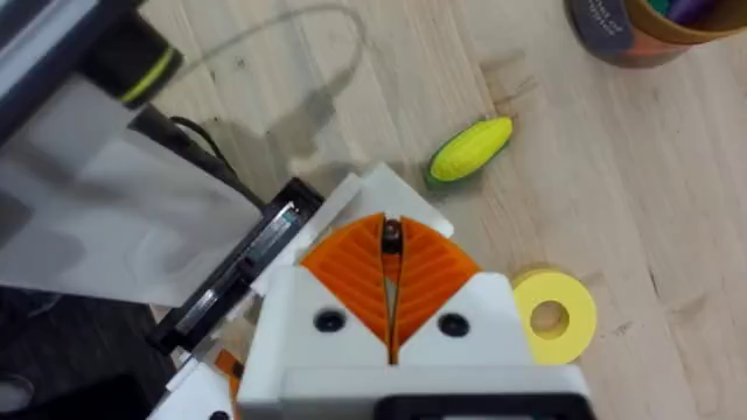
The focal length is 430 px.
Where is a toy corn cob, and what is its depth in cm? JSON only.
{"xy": [469, 149], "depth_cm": 35.5}
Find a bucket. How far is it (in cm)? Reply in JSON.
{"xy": [636, 29], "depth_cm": 31.5}
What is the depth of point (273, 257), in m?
0.196
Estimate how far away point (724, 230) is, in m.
0.404
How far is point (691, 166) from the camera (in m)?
0.397
